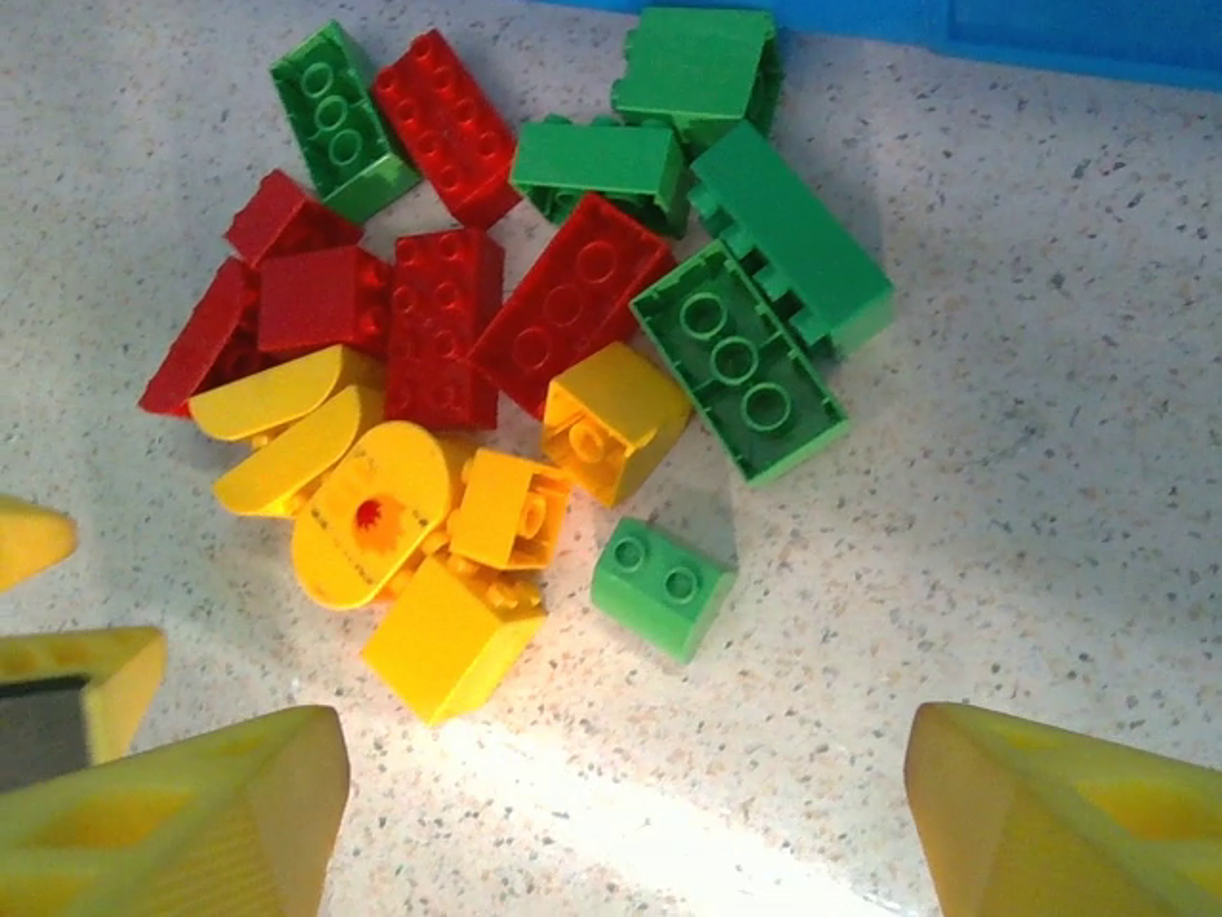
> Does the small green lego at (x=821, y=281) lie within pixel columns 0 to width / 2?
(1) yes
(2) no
2
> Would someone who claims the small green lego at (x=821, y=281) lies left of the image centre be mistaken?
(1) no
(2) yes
2
